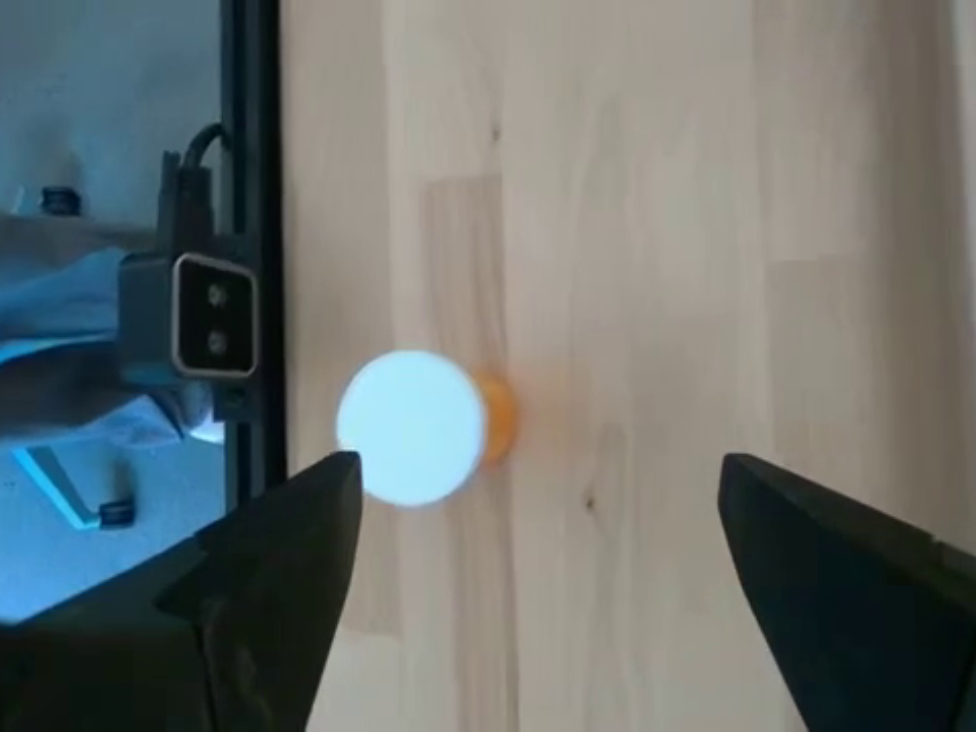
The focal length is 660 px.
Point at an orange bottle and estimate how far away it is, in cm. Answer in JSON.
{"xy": [417, 425], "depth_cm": 19.5}
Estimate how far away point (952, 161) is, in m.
0.183
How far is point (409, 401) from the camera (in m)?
0.196
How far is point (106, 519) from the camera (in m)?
1.218
